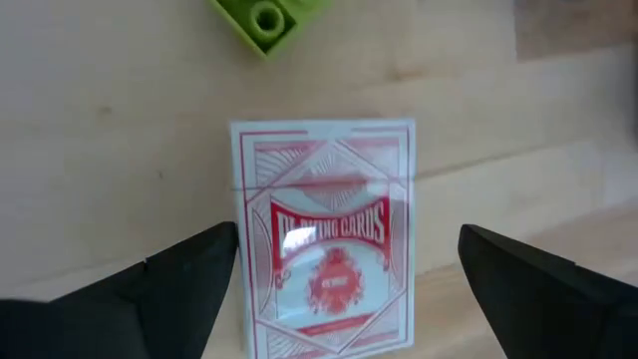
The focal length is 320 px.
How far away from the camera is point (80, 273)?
0.109 meters

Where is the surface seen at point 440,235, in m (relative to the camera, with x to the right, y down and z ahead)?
(0.057, 0.025, 0.152)

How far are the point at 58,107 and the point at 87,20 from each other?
1.14 inches

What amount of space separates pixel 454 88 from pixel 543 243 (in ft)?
0.332

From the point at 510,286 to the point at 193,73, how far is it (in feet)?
0.384

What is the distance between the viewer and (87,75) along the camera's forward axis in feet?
0.338

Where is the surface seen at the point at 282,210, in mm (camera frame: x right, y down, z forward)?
(-11, 9, 99)

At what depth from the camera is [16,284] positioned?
104 mm

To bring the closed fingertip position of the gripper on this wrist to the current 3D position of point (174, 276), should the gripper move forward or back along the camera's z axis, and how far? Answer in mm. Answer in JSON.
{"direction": "back", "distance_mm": 39}

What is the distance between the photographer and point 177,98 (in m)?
0.112

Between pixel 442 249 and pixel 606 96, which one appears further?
pixel 606 96

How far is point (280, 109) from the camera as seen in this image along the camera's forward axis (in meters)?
0.123

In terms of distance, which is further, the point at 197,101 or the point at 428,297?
the point at 428,297

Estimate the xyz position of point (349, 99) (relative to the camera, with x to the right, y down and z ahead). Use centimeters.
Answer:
(1.2, -3.3, 13.1)

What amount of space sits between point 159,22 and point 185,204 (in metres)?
0.063

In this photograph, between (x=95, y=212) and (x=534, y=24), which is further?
(x=534, y=24)

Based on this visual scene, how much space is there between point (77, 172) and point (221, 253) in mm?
58

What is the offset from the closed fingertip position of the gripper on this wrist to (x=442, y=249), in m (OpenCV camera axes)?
(0.048, 0.014, 0.044)

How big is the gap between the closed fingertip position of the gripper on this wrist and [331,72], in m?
0.064

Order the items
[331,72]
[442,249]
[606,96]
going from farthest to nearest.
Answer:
[606,96]
[442,249]
[331,72]

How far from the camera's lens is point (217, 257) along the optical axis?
0.092m

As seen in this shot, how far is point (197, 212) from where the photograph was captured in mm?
118

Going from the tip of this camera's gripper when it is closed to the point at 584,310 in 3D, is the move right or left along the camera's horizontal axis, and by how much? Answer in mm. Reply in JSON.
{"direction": "right", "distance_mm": 41}

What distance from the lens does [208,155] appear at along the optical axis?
117 millimetres

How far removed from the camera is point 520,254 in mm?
81

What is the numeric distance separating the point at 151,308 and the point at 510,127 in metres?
0.166

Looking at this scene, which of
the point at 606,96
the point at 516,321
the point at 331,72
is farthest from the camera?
the point at 606,96
